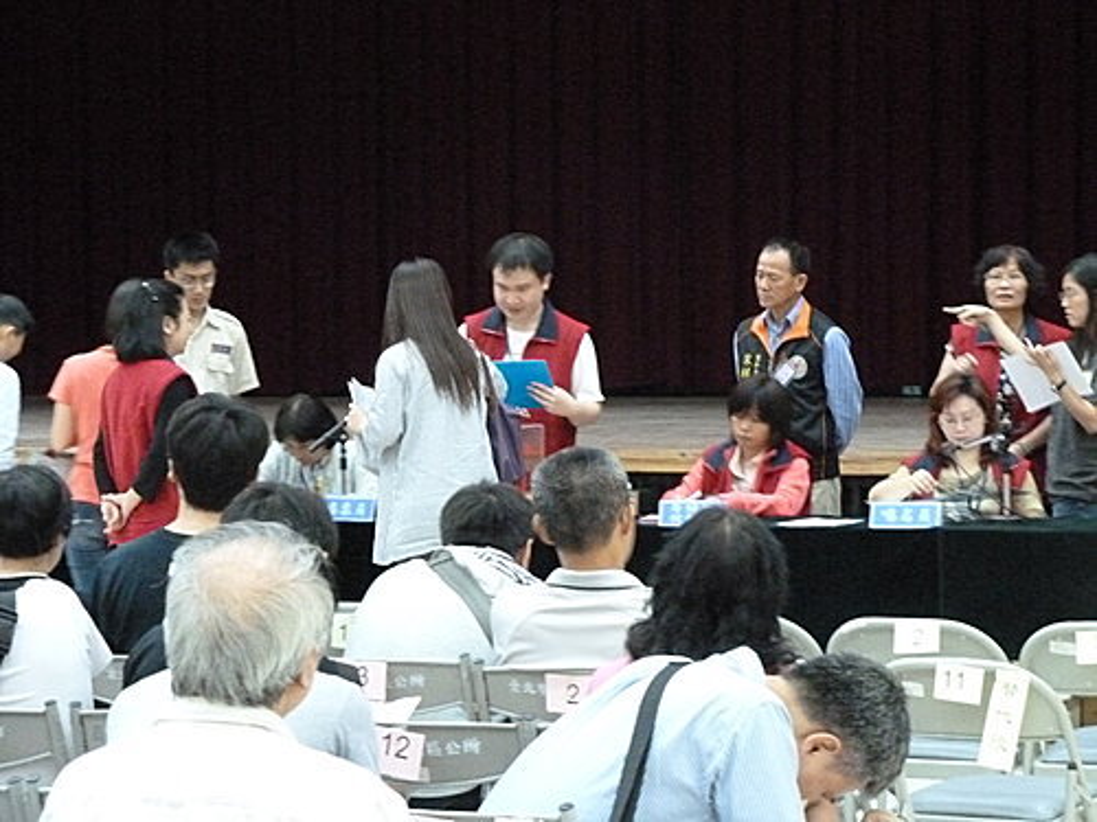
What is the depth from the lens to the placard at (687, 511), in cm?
1195.0
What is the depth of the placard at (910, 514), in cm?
1188.0
